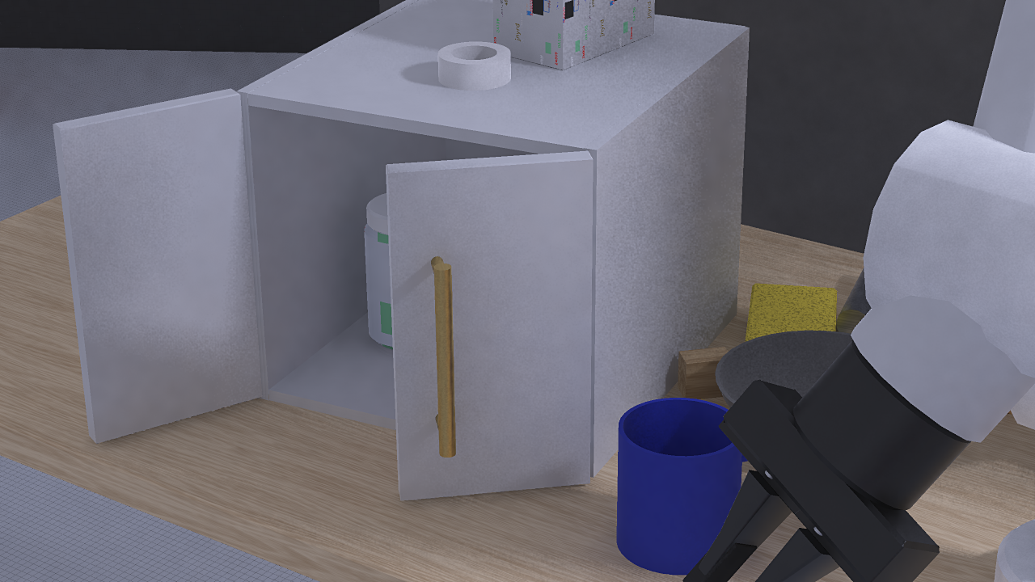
Prompt: Tell me if the block seen at (699, 373) is nearer to the camera than 0.67 meters. Return a boolean.
Response: False

Prompt: For the log: distance between the mug seen at (671, 488) and the spot at (251, 347)?
Response: 0.4 meters.

Prompt: Estimate how far from the lens the mug seen at (671, 488) is.
Response: 1.2 meters.

